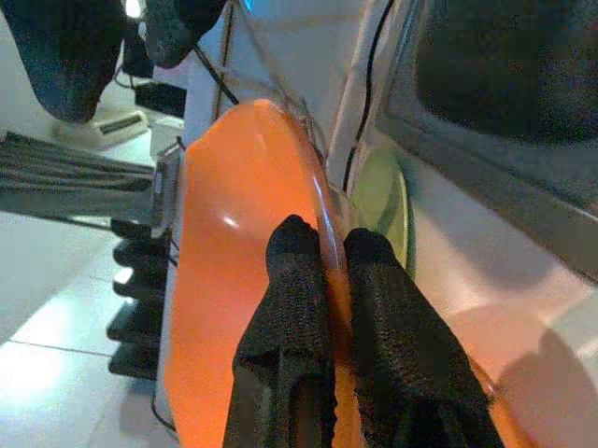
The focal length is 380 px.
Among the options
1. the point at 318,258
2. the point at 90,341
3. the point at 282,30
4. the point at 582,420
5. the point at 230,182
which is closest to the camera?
the point at 318,258

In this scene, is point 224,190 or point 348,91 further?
point 348,91

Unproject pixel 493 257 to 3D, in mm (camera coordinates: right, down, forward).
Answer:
(97, 12, 189)

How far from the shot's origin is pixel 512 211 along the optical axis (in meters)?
0.179

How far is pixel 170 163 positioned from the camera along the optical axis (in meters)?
0.490

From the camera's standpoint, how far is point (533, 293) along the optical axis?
0.160m

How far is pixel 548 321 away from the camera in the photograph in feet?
0.496

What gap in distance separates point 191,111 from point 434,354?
1.599 feet

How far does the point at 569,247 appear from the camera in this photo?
5.68 inches

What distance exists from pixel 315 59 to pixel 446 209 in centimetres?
32.2

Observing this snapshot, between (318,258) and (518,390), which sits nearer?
(318,258)

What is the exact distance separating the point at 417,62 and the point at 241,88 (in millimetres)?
220

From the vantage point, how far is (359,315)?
0.232 ft

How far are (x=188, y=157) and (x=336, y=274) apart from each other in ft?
0.547

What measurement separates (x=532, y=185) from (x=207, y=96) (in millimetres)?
411

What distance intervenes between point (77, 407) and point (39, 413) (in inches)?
2.32

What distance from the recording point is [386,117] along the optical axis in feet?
1.365

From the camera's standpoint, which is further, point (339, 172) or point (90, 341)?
point (90, 341)

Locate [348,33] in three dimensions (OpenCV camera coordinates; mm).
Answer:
(59, -255, 471)

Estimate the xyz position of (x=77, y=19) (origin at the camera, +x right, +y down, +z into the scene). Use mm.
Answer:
(-59, -57, 97)

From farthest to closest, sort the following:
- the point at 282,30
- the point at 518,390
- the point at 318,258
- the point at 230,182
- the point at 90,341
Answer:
the point at 90,341 → the point at 282,30 → the point at 230,182 → the point at 518,390 → the point at 318,258

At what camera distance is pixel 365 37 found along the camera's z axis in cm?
47.0

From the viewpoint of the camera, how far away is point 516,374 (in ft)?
0.533
